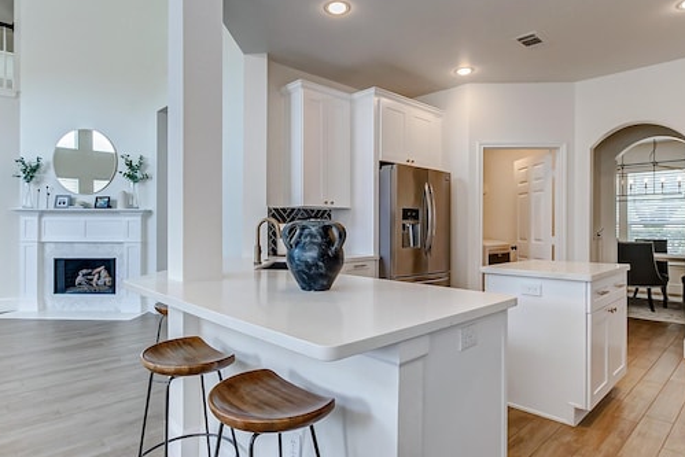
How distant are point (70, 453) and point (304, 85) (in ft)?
10.2

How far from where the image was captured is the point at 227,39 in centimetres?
395

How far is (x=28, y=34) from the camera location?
5351 mm

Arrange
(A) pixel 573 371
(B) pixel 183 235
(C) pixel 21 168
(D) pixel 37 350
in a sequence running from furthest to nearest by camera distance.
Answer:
1. (C) pixel 21 168
2. (D) pixel 37 350
3. (A) pixel 573 371
4. (B) pixel 183 235

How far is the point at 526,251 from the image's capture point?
5.35m

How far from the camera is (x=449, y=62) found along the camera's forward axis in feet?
12.9

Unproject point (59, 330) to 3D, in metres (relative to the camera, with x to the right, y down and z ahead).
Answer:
(-3.16, 1.13, 4.57)

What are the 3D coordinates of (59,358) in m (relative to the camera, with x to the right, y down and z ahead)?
(-2.49, 1.15, 3.61)

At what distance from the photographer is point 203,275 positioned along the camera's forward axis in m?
1.99

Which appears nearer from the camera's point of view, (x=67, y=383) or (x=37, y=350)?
(x=67, y=383)

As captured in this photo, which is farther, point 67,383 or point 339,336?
point 67,383

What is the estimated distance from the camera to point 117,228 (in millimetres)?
5500

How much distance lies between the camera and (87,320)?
16.6ft

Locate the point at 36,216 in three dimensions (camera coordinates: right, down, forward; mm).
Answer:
(-4021, -163, 5348)

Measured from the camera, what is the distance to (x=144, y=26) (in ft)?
19.0

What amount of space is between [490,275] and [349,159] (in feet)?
6.08

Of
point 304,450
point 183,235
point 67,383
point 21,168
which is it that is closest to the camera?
point 304,450

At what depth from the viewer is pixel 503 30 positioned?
3275 millimetres

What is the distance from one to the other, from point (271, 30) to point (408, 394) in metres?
2.94

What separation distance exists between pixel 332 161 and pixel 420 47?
125 centimetres

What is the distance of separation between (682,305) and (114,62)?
28.7ft

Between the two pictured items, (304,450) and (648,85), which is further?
(648,85)

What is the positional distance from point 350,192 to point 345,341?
10.4ft
